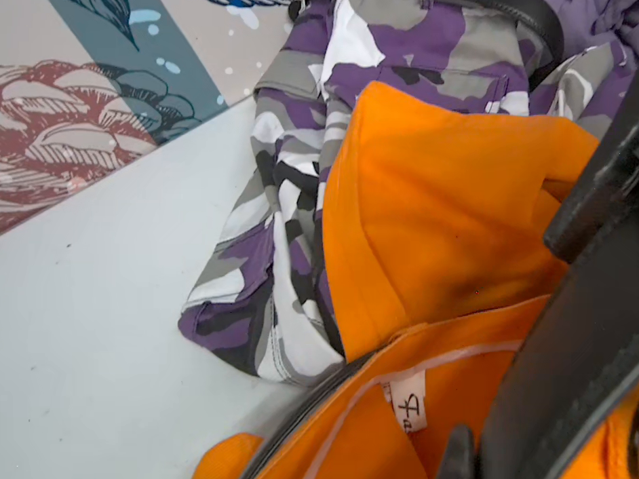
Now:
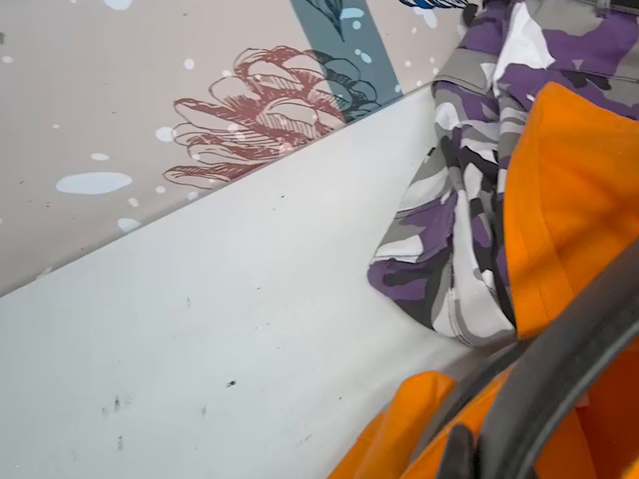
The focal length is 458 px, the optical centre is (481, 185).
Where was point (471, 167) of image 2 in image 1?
[286, 184]
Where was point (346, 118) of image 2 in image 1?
[157, 139]
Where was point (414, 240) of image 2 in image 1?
[234, 275]
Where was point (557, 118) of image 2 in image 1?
[380, 120]
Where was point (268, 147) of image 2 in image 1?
[51, 186]
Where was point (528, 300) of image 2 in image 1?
[357, 325]
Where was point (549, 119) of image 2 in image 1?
[371, 122]
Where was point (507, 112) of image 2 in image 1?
[334, 117]
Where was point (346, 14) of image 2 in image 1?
[137, 17]
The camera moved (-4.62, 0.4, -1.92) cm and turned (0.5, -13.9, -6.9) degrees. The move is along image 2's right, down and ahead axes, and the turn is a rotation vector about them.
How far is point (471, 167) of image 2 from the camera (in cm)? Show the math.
Match in image 1: (286, 184)
Lens distortion: small
Corrected for the turn = (286, 184) rotated by (-0.5, 13.9, 6.9) degrees = (408, 173)
Disparity in x = 408 - 471 = -63 px
Pixels from centre = 408 - 481 = -73 px
Depth = (focal length * move right - pixels from centre * move ahead) / disparity = (458 * (-4.62) - (-73) * (-1.92)) / (-63) = (-2115.96 - 140.16) / (-63) = -2256.12 / (-63) = 35.8 cm
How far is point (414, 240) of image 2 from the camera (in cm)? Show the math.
Match in image 1: (234, 275)
Lens distortion: small
Corrected for the turn = (234, 275) rotated by (-0.5, 13.9, 6.9) degrees = (355, 249)
Disparity in x = 355 - 414 = -59 px
Pixels from centre = 355 - 481 = -126 px
Depth = (focal length * move right - pixels from centre * move ahead) / disparity = (458 * (-4.62) - (-126) * (-1.92)) / (-59) = (-2115.96 - 241.92) / (-59) = -2357.88 / (-59) = 40.0 cm
